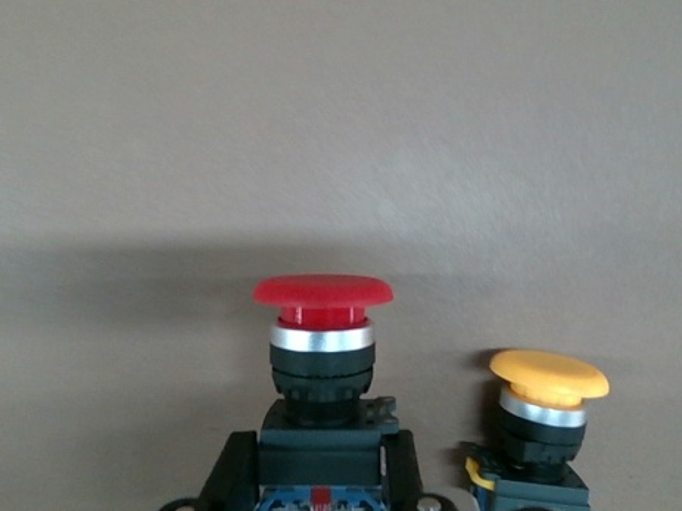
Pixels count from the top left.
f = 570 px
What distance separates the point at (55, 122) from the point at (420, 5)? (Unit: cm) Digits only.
13.8
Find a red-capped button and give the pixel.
(323, 342)
